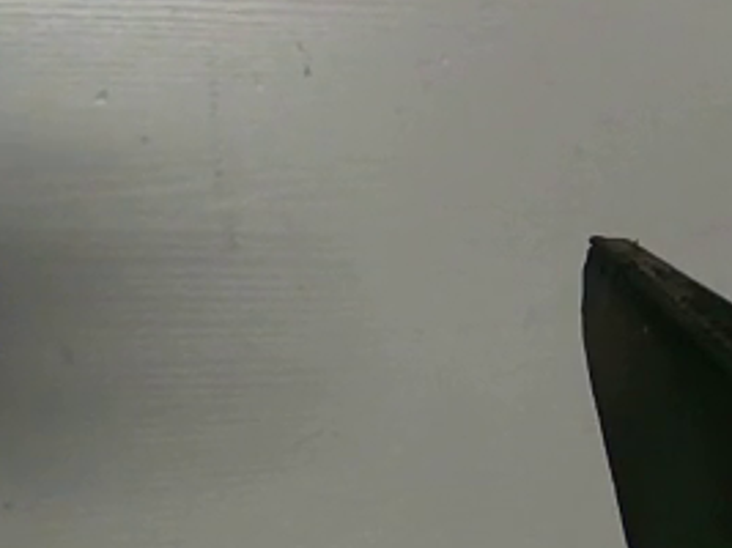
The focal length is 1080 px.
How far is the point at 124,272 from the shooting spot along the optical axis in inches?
13.60

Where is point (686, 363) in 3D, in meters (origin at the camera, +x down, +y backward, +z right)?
(0.009, -0.110, 0.032)

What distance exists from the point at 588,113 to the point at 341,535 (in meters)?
0.18

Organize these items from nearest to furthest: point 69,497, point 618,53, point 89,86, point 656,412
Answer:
point 656,412 < point 89,86 < point 69,497 < point 618,53

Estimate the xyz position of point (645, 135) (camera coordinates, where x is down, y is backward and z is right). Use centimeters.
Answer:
(-5.2, -40.5, 10.5)

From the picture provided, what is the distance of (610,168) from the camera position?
0.40 metres

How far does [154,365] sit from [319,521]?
0.278 feet

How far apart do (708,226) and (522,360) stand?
0.09 m

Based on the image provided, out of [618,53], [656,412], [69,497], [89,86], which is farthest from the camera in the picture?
[618,53]

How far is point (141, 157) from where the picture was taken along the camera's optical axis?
0.34 metres

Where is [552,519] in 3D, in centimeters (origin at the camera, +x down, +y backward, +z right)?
(9.2, -42.8, 7.1)

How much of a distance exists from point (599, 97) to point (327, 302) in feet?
0.41

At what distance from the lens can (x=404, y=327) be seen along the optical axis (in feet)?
1.27

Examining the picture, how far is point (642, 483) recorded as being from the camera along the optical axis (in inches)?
5.01

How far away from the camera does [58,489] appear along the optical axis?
35.5 centimetres

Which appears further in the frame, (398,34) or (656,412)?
(398,34)

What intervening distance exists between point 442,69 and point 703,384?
0.28m

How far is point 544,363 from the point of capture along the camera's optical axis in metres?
0.41

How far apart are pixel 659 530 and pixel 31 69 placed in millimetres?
255

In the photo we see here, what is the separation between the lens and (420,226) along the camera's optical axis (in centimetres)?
38.0

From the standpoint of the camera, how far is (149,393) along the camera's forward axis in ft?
1.18

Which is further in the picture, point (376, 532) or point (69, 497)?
point (376, 532)
